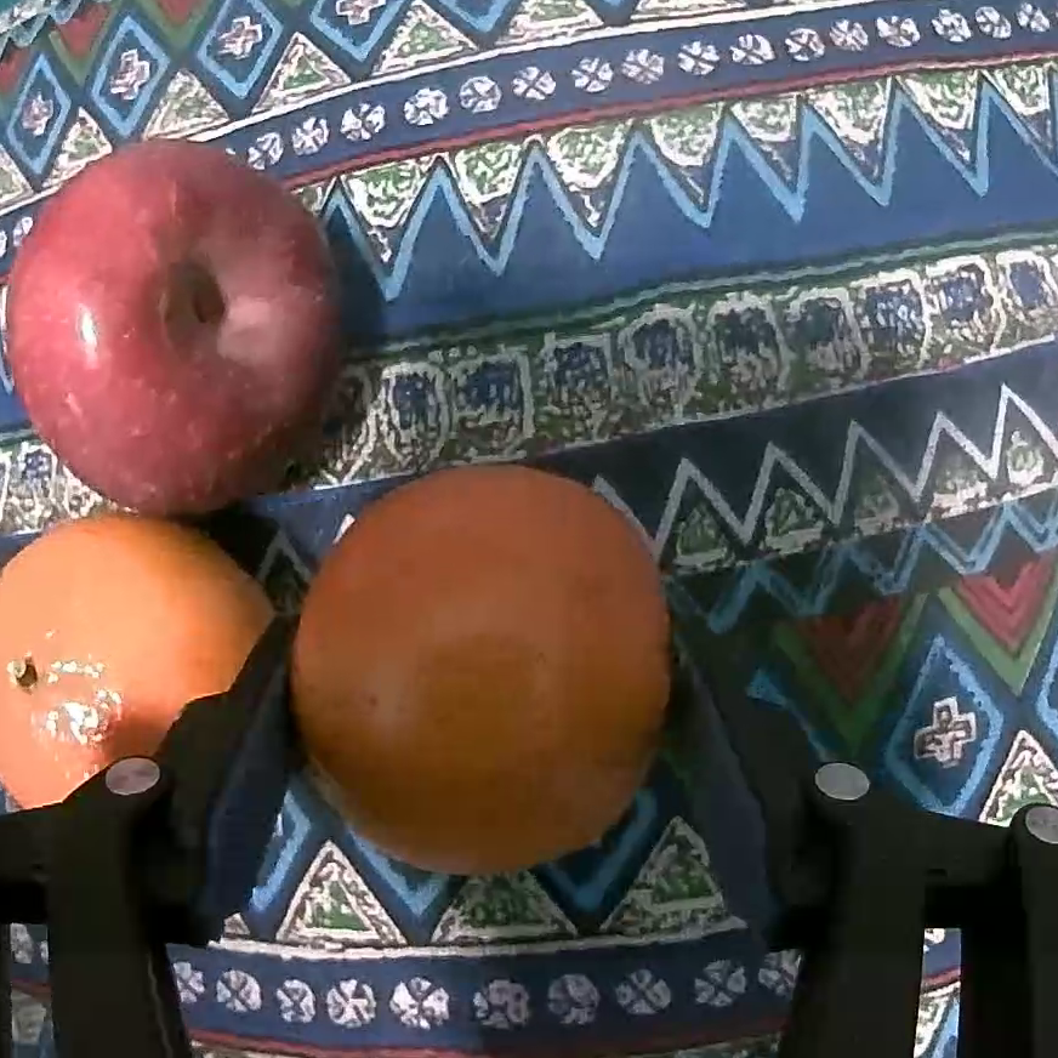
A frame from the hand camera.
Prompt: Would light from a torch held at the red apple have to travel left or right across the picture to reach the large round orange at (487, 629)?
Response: right

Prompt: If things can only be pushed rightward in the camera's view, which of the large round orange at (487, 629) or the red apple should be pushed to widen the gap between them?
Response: the large round orange

